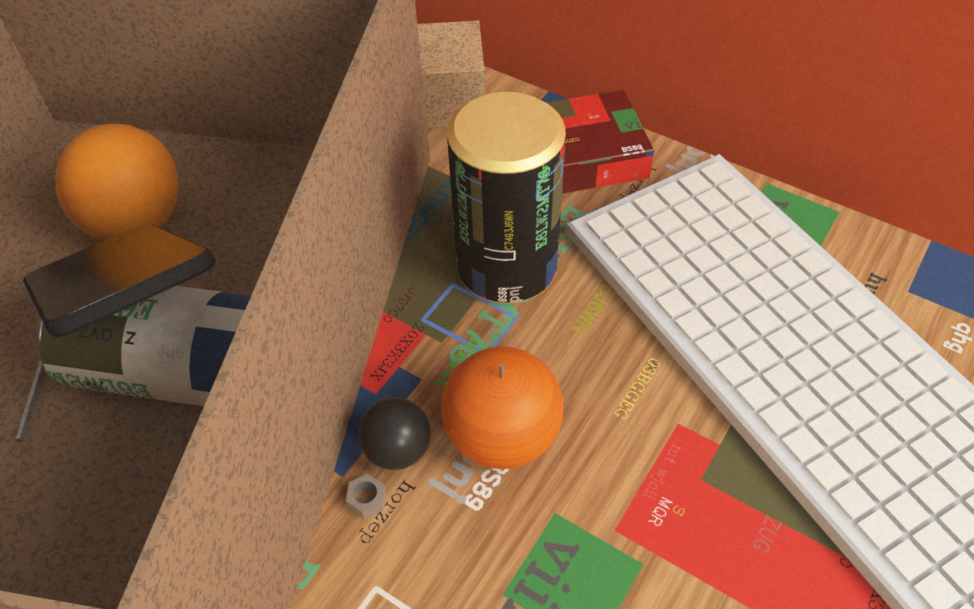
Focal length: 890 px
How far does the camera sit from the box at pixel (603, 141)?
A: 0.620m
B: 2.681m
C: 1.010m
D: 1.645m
A: 0.620m
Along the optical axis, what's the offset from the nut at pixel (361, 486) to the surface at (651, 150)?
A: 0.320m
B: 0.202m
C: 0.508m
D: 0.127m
D: 0.127m
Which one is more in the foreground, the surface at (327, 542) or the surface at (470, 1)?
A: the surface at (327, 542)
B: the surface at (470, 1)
A: the surface at (327, 542)
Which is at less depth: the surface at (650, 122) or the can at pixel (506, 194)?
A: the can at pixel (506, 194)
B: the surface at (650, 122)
A: the can at pixel (506, 194)
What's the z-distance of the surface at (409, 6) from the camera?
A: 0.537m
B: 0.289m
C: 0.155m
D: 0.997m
A: 0.537m
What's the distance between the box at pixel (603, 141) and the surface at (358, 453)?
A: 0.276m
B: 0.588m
A: 0.276m
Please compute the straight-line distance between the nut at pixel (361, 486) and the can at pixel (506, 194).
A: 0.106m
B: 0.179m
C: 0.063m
B: 0.179m
